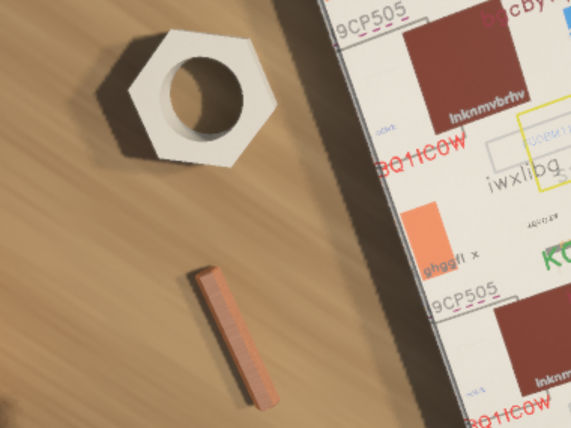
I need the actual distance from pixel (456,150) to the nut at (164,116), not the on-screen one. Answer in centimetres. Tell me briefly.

Approximately 5.9 cm.

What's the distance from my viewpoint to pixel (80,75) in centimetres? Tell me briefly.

Close to 19.5 cm.

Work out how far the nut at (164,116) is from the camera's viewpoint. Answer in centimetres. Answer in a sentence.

The nut at (164,116) sits about 18.3 cm away.

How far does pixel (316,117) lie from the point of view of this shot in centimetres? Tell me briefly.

Around 19.5 cm.

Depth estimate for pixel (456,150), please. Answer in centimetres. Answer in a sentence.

The camera is 18.2 cm from pixel (456,150).

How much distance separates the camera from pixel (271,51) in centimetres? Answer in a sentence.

That's 19.2 cm.

